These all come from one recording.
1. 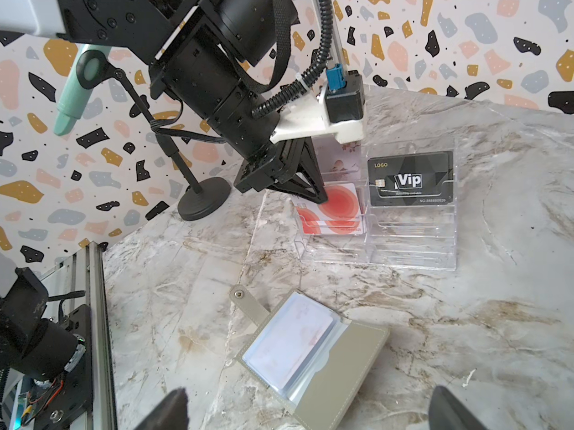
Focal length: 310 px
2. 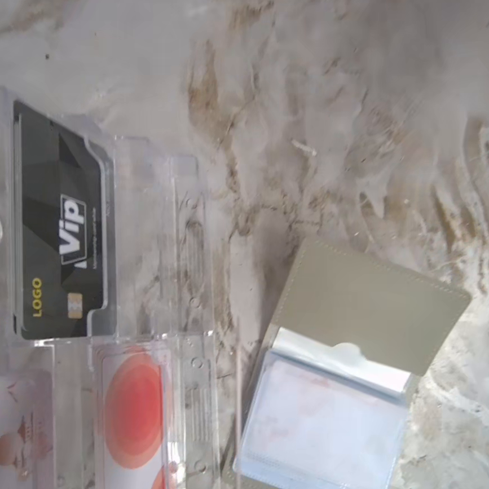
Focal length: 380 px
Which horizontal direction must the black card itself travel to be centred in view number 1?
Left.
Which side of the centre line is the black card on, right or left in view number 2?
Left.
